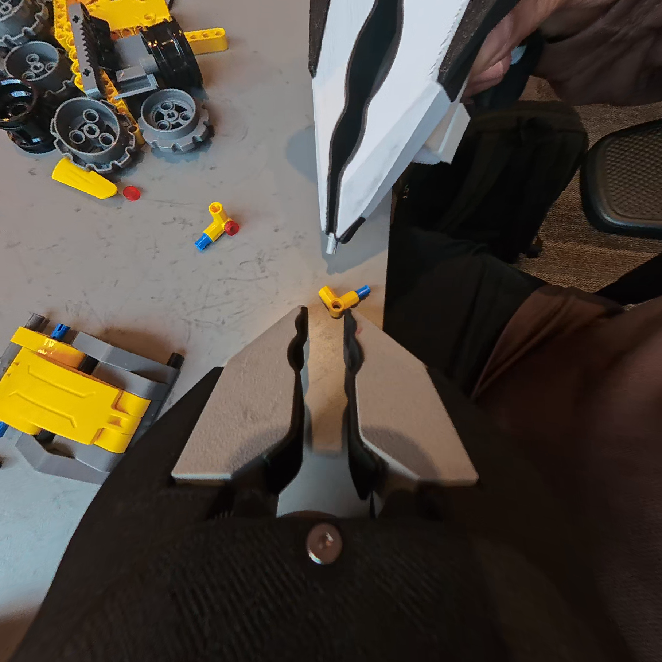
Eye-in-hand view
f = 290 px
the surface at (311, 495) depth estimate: 13.3cm
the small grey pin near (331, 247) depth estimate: 14.6cm
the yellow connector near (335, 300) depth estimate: 15.1cm
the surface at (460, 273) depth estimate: 25.9cm
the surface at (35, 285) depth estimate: 15.4cm
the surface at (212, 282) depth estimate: 15.8cm
